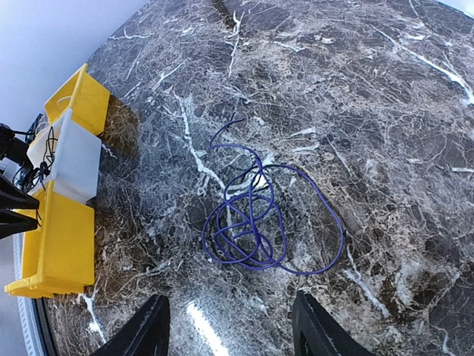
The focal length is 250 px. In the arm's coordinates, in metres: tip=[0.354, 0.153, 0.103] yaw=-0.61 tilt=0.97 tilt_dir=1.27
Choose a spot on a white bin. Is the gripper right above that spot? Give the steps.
White bin: pixel (75, 168)
Spot straight below the gripper: (282, 300)
Error right in the image ≈ -0.248 m
Error up in the image ≈ 0.147 m
Image right, in the arm's axes = (cos(yaw), sin(yaw)) = (cos(-0.61), sin(-0.61)) = (0.820, -0.573)
Image up, in the arm's axes = (-sin(yaw), cos(yaw)) = (0.573, 0.820)
Move = error right × image right + error up × image up = -0.248 × (0.820, -0.573) + 0.147 × (0.573, 0.820) = (-0.119, 0.263) m
Goal = tip + move = (0.354, 0.153) + (-0.119, 0.263) = (0.235, 0.416) m
Distance to move = √((-0.119)² + 0.263²) = 0.289 m
Lined up (within 0.02 m)? 0.289 ≥ 0.02, so no
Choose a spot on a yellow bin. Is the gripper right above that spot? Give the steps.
Yellow bin: pixel (83, 94)
Spot straight below the gripper: (282, 300)
Error right in the image ≈ -0.276 m
Error up in the image ≈ 0.282 m
Image right, in the arm's axes = (cos(yaw), sin(yaw)) = (cos(-0.61), sin(-0.61)) = (0.820, -0.573)
Image up, in the arm's axes = (-sin(yaw), cos(yaw)) = (0.573, 0.820)
Move = error right × image right + error up × image up = -0.276 × (0.820, -0.573) + 0.282 × (0.573, 0.820) = (-0.065, 0.389) m
Goal = tip + move = (0.354, 0.153) + (-0.065, 0.389) = (0.289, 0.542) m
Distance to move = √((-0.065)² + 0.389²) = 0.394 m
Lined up (within 0.02 m)? 0.394 ≥ 0.02, so no
